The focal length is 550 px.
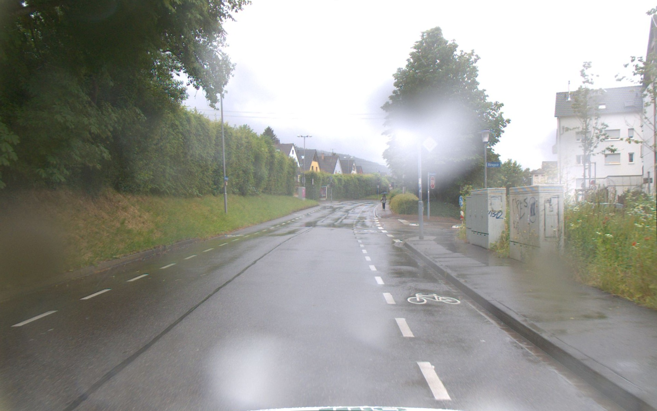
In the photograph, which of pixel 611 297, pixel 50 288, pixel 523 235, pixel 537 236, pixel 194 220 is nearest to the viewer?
pixel 611 297

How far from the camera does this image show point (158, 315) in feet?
23.8

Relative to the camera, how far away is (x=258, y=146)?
47214mm

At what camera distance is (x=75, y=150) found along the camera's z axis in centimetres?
1284

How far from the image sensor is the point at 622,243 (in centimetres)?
956

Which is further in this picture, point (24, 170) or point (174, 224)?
point (174, 224)

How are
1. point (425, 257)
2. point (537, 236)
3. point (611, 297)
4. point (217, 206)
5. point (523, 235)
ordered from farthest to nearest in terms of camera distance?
point (217, 206)
point (425, 257)
point (523, 235)
point (537, 236)
point (611, 297)

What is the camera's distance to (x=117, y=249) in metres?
14.3

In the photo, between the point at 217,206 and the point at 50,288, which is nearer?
the point at 50,288

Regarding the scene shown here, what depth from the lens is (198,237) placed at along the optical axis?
2119 centimetres

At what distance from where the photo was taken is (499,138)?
142 ft

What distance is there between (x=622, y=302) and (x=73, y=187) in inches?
622

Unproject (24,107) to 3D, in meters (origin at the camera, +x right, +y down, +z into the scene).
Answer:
(-6.57, -1.92, 11.74)

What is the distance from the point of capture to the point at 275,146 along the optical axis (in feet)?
178

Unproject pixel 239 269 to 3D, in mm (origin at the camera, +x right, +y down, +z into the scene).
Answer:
(-2049, 1389, 12026)

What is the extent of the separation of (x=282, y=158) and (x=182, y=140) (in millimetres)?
31046

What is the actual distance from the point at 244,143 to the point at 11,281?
32.7 m

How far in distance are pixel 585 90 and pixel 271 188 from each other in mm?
39696

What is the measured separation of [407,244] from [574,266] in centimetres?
812

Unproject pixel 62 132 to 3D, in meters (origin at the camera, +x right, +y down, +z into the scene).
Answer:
(-5.78, -1.42, 11.78)

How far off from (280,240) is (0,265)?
397 inches

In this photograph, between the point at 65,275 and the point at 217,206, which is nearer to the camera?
the point at 65,275

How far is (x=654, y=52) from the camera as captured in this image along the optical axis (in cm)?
1184
